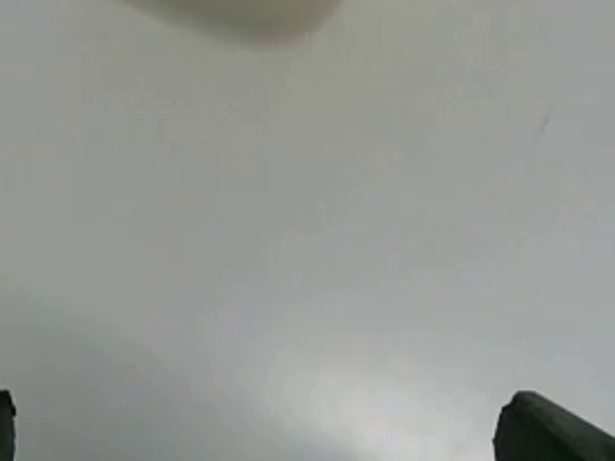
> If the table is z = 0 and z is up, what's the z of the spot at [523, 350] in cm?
It's 0.0 cm up.
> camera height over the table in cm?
It's 47.6 cm up.
